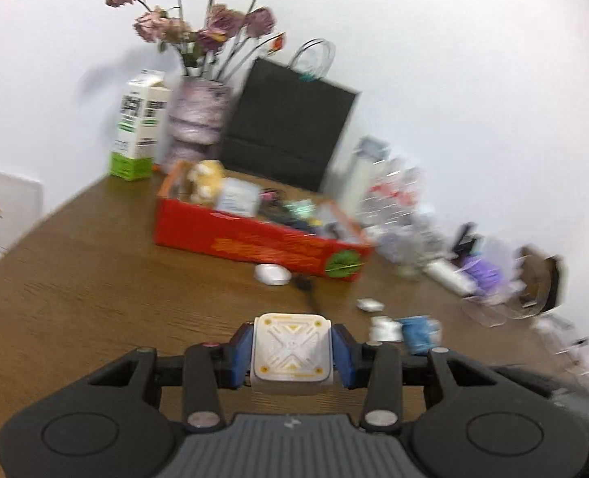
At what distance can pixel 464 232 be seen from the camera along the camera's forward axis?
3.036ft

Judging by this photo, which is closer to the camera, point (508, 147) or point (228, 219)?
point (228, 219)

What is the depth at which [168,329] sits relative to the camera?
27.0 cm

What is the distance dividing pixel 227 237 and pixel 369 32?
0.663m

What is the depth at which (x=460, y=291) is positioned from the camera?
2.145 feet

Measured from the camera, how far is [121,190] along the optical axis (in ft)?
1.649

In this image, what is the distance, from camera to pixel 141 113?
1.623 feet

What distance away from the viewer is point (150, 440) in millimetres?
46

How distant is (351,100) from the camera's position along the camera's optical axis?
0.625 meters

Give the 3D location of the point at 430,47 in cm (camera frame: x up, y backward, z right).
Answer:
(54.7, -67.0, 38.1)

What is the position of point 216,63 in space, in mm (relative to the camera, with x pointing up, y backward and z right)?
(374, -549, -162)

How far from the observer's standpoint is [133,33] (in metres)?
0.576

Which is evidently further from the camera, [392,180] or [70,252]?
[392,180]

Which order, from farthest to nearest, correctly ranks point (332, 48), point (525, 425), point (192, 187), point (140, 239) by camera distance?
point (332, 48) → point (192, 187) → point (140, 239) → point (525, 425)

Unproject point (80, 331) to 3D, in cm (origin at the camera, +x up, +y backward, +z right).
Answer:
(-8.2, -21.8, -19.7)

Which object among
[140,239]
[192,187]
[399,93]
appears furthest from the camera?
[399,93]

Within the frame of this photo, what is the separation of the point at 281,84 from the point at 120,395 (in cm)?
66.9

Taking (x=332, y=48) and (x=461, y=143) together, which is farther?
(x=461, y=143)

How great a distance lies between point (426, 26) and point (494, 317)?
2.627 feet

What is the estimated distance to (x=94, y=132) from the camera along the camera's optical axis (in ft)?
2.211

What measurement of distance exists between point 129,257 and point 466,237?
991 mm

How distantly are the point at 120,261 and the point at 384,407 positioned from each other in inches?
14.08

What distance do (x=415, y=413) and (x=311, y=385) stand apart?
0.221m
